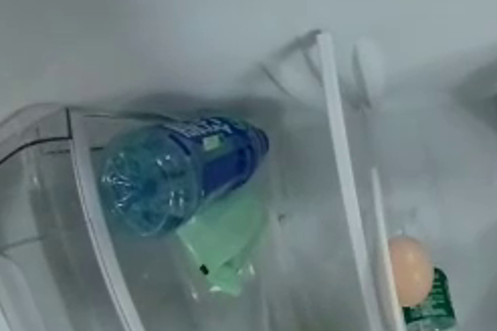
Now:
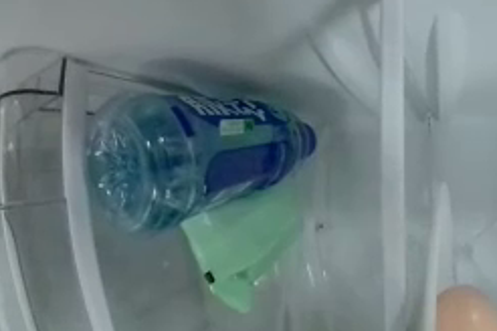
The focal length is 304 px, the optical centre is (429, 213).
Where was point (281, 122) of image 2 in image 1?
[243, 131]
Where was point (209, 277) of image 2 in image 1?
[203, 269]
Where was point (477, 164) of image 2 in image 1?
[409, 140]
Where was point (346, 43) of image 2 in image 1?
[293, 69]
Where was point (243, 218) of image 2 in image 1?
[223, 216]
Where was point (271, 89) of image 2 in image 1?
[229, 105]
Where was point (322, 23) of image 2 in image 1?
[275, 60]
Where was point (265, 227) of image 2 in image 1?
[241, 220]
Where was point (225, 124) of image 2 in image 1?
[206, 141]
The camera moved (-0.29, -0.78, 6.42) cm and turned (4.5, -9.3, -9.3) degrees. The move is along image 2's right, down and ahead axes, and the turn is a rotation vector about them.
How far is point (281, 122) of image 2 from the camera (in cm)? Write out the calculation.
Match in image 1: (243, 131)
Lens distortion: too large to triangulate
Estimated depth: about 21.6 cm
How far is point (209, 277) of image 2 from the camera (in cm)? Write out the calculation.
Match in image 1: (203, 269)
Lens distortion: too large to triangulate
Estimated depth: about 20.2 cm
